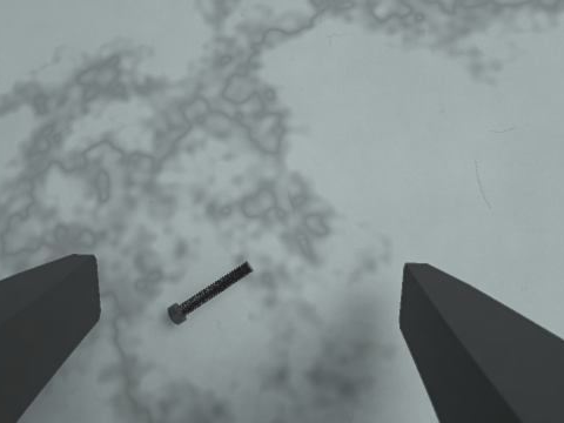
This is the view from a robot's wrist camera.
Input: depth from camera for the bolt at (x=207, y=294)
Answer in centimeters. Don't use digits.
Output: Fourteen centimetres
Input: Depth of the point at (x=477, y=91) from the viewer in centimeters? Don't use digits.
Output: Fifteen centimetres
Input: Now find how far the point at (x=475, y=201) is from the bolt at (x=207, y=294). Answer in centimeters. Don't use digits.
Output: Eight centimetres
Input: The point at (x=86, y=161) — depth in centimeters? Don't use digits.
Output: Sixteen centimetres
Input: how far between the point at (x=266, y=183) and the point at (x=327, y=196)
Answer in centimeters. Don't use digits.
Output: Two centimetres
